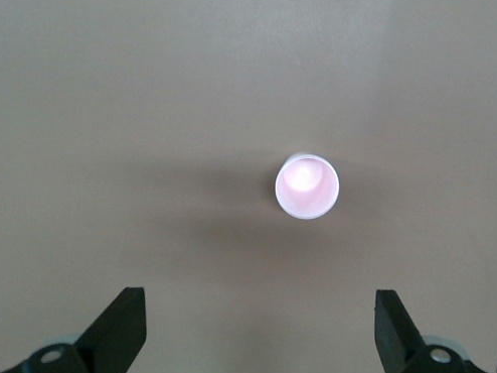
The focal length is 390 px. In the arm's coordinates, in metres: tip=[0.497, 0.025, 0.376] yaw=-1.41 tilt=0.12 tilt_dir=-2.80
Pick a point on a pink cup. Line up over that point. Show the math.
Pink cup: pixel (307, 183)
Spot straight below the gripper: (273, 140)
Gap right in the image ≈ 0.046 m
Gap up in the image ≈ -0.061 m
Image right, in the arm's axes = (cos(yaw), sin(yaw)) = (cos(-1.41), sin(-1.41)) = (0.160, -0.987)
Image up, in the arm's axes = (-sin(yaw), cos(yaw)) = (0.987, 0.160)
Move = gap right × image right + gap up × image up = 0.046 × (0.160, -0.987) + (-0.061) × (0.987, 0.160) = (-0.053, -0.055) m
Target = tip + move = (0.497, 0.025) + (-0.053, -0.055) = (0.444, -0.030) m
Distance to move = √((-0.053)² + (-0.055)²) = 0.076 m
Lined up before the move (within 0.02 m)? 0.076 ≥ 0.02, so no
